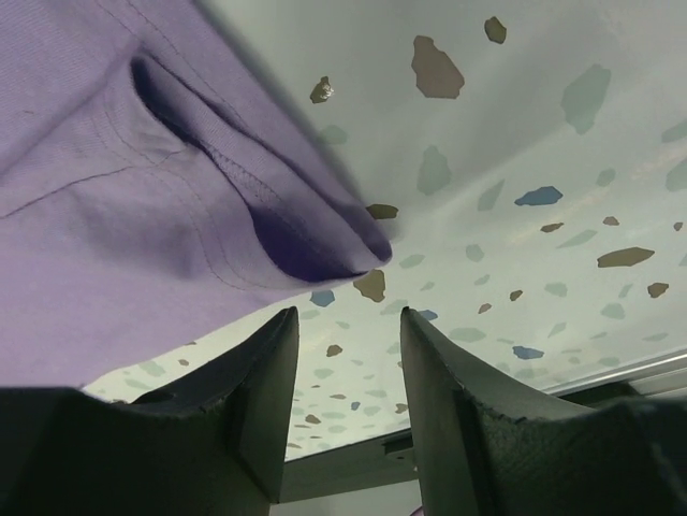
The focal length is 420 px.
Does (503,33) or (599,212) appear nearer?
(503,33)

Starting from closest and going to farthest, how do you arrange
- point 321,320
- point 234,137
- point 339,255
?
point 234,137 < point 339,255 < point 321,320

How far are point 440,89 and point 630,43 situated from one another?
0.164 ft

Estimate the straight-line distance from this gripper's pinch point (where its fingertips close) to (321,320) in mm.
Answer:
73

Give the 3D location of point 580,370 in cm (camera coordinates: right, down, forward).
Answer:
(13.9, 6.4, 25.5)

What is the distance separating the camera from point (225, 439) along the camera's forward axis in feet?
0.214

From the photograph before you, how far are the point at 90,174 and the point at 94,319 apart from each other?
0.105 metres

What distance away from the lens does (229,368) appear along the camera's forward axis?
0.090 meters

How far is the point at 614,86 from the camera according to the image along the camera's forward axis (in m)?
0.119

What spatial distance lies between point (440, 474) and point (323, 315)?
13.9cm

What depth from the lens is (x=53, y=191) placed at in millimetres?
150

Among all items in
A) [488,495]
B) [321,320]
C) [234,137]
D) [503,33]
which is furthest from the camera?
[321,320]

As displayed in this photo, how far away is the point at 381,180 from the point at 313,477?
0.416 meters

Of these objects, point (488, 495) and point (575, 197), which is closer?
point (488, 495)

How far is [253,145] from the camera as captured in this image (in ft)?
0.432

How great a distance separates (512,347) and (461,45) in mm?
174

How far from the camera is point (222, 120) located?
0.125 m

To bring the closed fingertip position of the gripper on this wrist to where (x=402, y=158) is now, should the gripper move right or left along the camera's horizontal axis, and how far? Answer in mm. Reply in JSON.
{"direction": "right", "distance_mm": 18}

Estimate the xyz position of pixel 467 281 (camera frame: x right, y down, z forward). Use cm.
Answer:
(5.2, 0.7, 19.1)

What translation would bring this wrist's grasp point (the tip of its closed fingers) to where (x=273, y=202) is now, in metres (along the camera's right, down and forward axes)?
(-0.027, -0.040, 0.002)

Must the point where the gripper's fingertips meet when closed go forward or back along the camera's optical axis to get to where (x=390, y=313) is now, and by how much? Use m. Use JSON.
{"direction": "forward", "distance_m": 0.064}

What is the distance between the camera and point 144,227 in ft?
0.516

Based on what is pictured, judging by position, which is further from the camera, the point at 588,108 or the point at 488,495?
the point at 588,108

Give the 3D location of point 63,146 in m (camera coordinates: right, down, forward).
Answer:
(-0.093, -0.038, 0.134)

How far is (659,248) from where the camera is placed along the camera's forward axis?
0.559ft

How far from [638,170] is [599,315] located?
0.093 m

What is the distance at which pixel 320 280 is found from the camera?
17.7cm
